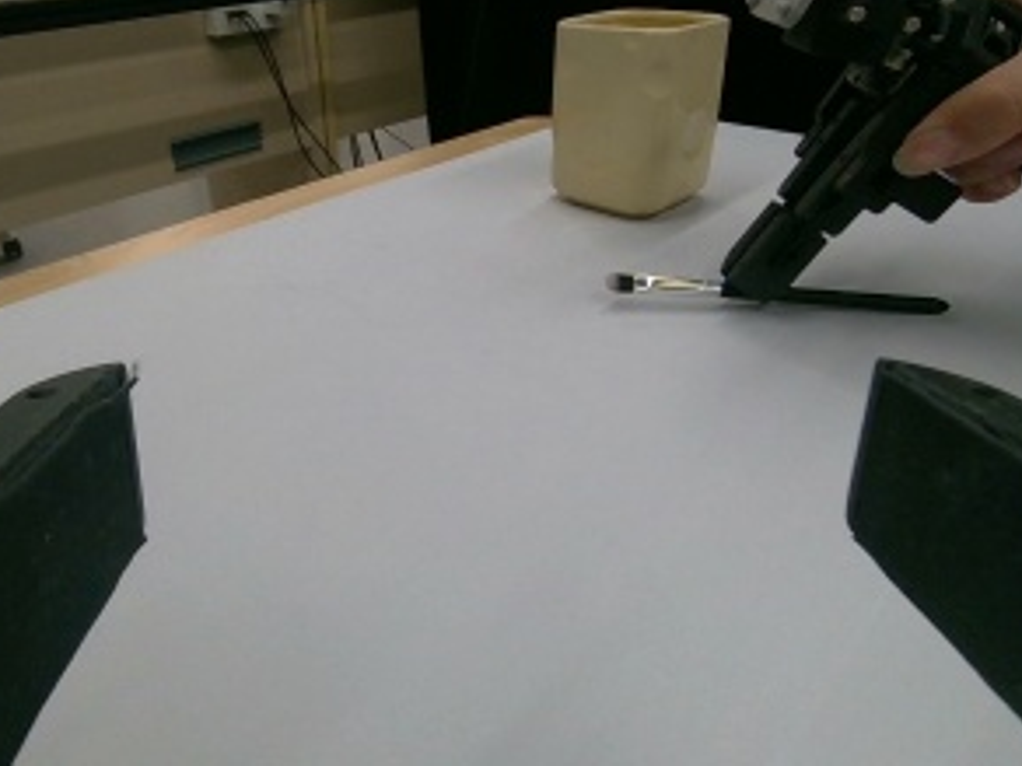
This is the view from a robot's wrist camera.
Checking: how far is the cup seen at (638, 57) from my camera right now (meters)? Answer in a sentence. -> In camera coordinates, the cup seen at (638, 57) has a depth of 0.416 meters.
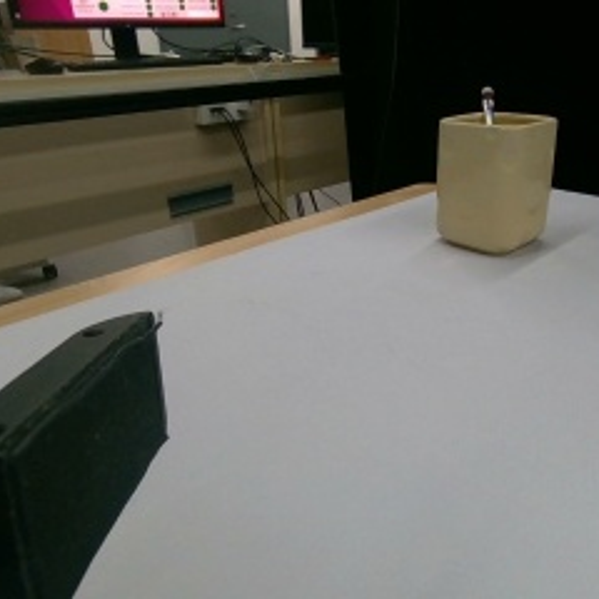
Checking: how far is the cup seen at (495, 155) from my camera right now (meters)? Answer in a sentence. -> In camera coordinates, the cup seen at (495, 155) has a depth of 0.434 meters.
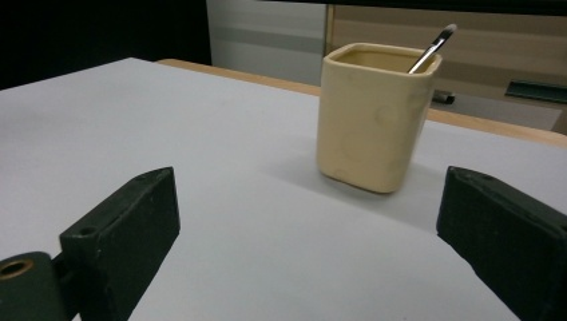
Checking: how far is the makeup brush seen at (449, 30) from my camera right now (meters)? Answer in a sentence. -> In camera coordinates, the makeup brush seen at (449, 30) has a depth of 0.229 meters.
